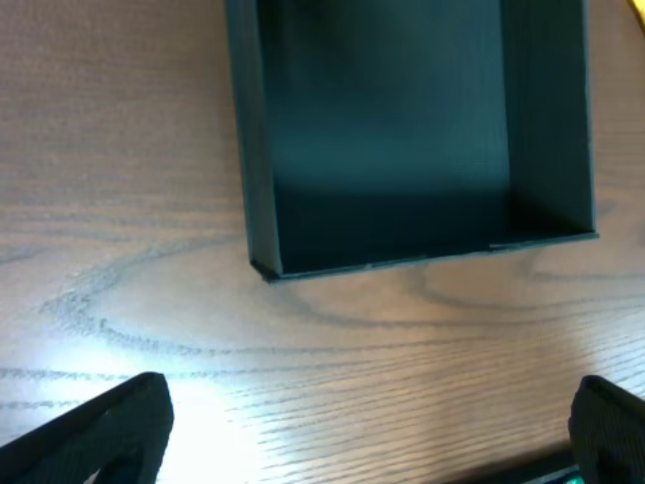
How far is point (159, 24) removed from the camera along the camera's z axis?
0.257m

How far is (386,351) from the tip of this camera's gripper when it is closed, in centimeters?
21.7

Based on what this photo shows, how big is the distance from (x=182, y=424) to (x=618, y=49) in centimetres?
43.9

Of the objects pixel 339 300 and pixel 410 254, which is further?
pixel 339 300

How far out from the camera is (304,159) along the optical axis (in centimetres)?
28.2

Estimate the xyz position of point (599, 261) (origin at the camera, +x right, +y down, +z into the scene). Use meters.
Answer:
(0.238, 0.017, 0.350)

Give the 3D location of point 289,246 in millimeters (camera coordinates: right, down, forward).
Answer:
(-20, 3, 283)

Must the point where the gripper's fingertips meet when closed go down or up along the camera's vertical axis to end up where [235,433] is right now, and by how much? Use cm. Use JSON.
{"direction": "down", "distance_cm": 8.7}

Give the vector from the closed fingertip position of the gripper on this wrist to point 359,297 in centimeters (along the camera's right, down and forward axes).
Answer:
(1.7, 0.4, 20.2)

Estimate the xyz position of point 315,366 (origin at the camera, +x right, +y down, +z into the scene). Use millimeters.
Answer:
(-4, 83, 292)

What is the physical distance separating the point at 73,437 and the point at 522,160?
1.030 ft

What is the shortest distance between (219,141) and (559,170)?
0.719 ft

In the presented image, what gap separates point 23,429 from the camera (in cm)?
25.3

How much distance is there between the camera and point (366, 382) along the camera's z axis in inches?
11.88

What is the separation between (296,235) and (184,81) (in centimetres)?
11.1

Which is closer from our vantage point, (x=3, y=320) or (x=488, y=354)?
(x=3, y=320)

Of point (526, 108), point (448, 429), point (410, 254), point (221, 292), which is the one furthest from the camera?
point (448, 429)

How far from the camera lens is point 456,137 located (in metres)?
0.309

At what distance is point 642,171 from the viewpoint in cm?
35.7

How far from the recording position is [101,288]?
258 millimetres

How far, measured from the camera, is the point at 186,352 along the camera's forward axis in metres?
0.271

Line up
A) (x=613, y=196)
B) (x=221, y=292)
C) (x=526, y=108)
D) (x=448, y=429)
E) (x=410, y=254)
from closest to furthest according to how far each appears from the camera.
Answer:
(x=410, y=254) → (x=221, y=292) → (x=526, y=108) → (x=448, y=429) → (x=613, y=196)

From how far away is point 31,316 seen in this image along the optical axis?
0.822 feet

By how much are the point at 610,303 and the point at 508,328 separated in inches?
4.33

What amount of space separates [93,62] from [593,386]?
27.6cm

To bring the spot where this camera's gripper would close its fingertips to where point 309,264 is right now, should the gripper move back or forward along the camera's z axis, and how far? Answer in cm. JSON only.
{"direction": "forward", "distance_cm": 15.2}

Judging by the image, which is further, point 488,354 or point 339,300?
point 488,354
